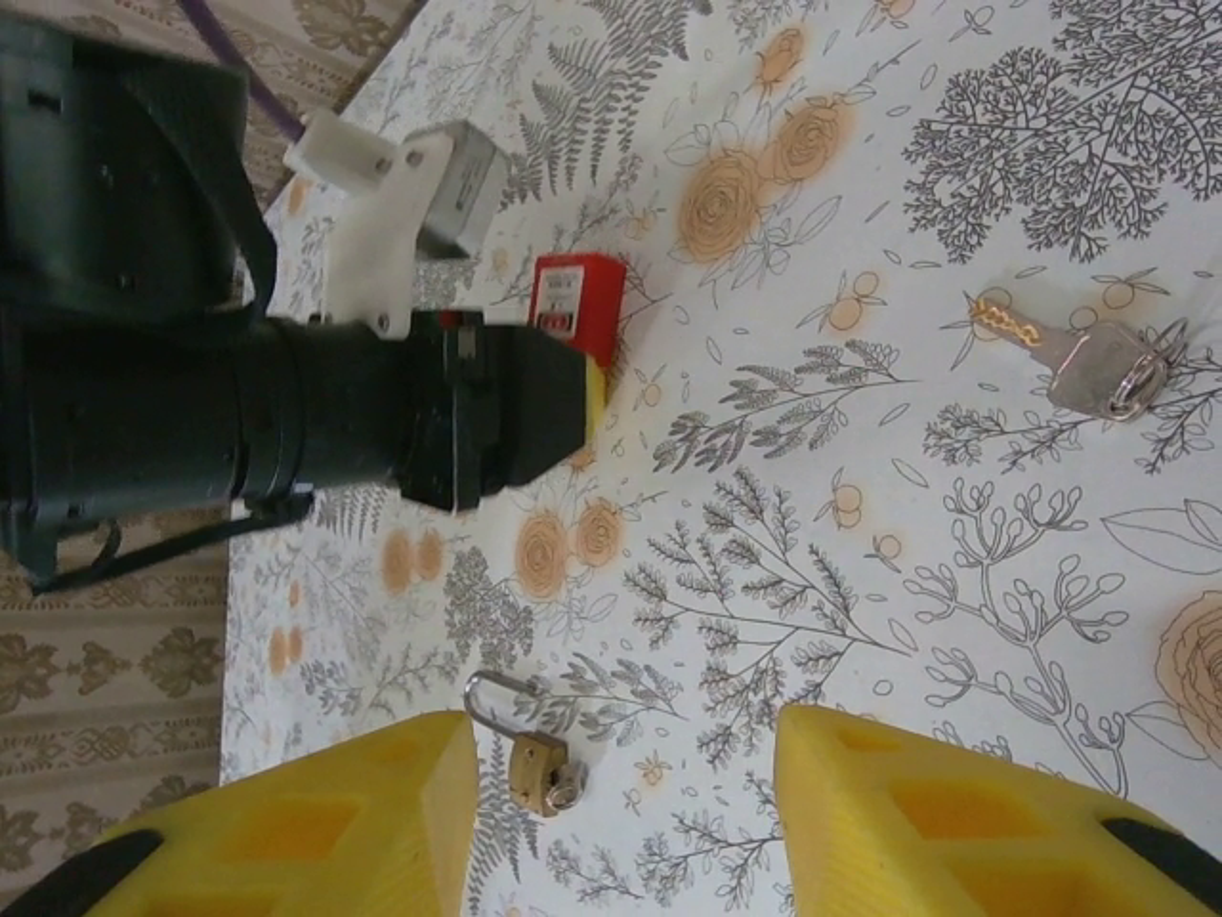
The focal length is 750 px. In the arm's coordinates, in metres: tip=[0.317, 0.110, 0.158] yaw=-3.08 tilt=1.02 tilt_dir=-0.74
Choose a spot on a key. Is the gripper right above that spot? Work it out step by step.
Key: at (1110, 373)
Going straight down, the gripper lands at: (1051, 675)
Gap right in the picture ≈ 0.025 m
Gap up in the picture ≈ 0.073 m
Picture right, in the arm's axes = (cos(yaw), sin(yaw)) = (cos(-3.08), sin(-3.08)) = (-0.998, -0.062)
Picture up, in the arm's axes = (-sin(yaw), cos(yaw)) = (0.062, -0.998)
Move = gap right × picture right + gap up × picture up = 0.025 × (-0.998, -0.062) + 0.073 × (0.062, -0.998) = (-0.020, -0.074) m
Target = tip + move = (0.317, 0.110) + (-0.020, -0.074) = (0.297, 0.036) m
Length of the move = √((-0.020)² + (-0.074)²) = 0.077 m
Lined up (within 0.02 m)? 0.077 ≥ 0.02, so no
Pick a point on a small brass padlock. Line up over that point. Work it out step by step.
Small brass padlock: at (545, 782)
Going straight down, the gripper lands at: (1051, 675)
Gap right in the picture ≈ -0.200 m
Gap up in the picture ≈ -0.050 m
Picture right, in the arm's axes = (cos(yaw), sin(yaw)) = (cos(-3.08), sin(-3.08)) = (-0.998, -0.062)
Picture up, in the arm's axes = (-sin(yaw), cos(yaw)) = (0.062, -0.998)
Move = gap right × picture right + gap up × picture up = -0.200 × (-0.998, -0.062) + (-0.050) × (0.062, -0.998) = (0.197, 0.062) m
Target = tip + move = (0.317, 0.110) + (0.197, 0.062) = (0.514, 0.172) m
Length of the move = √(0.197² + 0.062²) = 0.207 m
Lined up before the move (within 0.02 m)? 0.207 ≥ 0.02, so no
